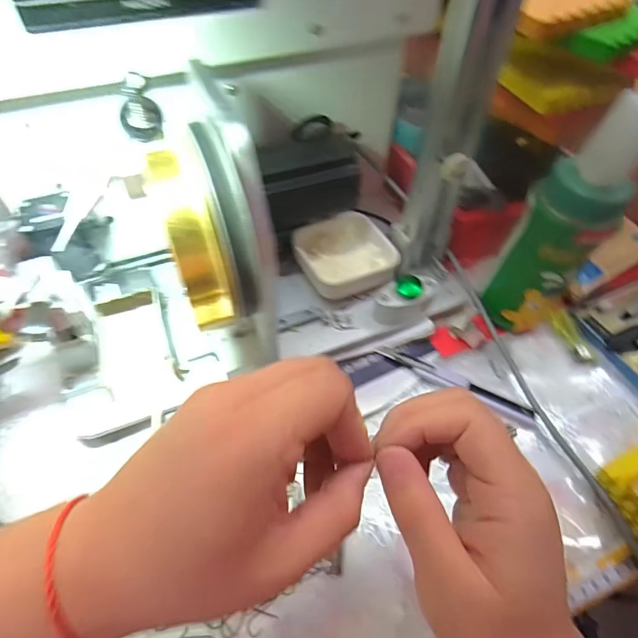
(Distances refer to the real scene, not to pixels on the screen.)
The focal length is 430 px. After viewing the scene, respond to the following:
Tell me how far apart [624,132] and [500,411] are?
21.5 centimetres

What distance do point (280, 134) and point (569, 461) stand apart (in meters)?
0.352

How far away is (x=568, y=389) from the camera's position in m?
0.371

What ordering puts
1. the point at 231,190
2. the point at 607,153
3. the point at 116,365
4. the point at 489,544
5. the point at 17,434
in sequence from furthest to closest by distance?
the point at 116,365, the point at 17,434, the point at 607,153, the point at 231,190, the point at 489,544

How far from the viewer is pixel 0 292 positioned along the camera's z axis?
9.71 inches

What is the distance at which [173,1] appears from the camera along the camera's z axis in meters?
0.256

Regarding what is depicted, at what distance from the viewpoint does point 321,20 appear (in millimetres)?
300

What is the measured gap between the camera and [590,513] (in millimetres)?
310

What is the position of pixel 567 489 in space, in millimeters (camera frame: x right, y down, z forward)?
(183, 126, 320)

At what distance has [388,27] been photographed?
0.328m

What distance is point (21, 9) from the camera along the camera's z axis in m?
0.229

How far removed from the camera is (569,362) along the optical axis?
0.384 meters

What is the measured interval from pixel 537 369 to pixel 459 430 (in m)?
0.252

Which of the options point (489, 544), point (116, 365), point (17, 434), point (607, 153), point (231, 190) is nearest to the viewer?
point (489, 544)

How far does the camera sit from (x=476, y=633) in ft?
0.535

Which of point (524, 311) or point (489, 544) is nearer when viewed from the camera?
point (489, 544)

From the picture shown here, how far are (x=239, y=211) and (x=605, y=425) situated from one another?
333 millimetres

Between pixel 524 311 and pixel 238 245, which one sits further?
pixel 524 311

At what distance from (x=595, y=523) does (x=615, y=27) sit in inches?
13.48

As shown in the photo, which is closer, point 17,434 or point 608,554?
point 608,554

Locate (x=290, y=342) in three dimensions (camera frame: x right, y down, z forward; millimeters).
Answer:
(-24, 20, 367)

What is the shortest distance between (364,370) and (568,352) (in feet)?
0.605

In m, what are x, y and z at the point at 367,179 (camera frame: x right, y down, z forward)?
(0.054, -0.155, 0.481)
